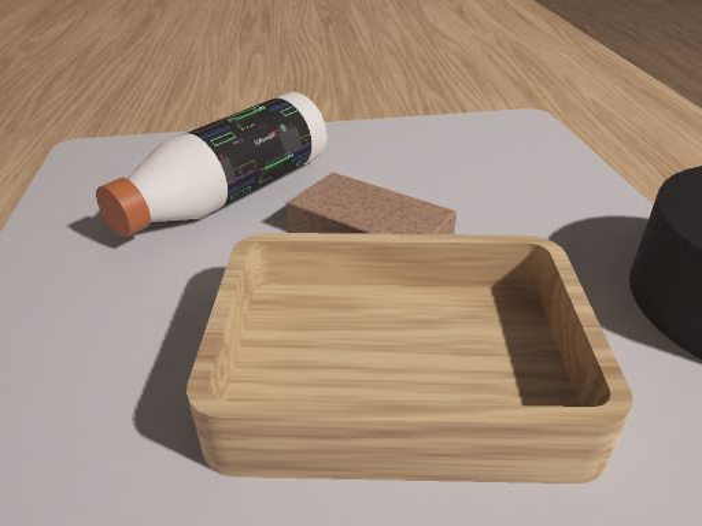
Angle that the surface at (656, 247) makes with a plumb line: 0°
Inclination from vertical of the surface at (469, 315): 90°
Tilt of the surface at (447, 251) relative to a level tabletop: 90°
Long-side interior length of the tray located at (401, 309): 5.5 in
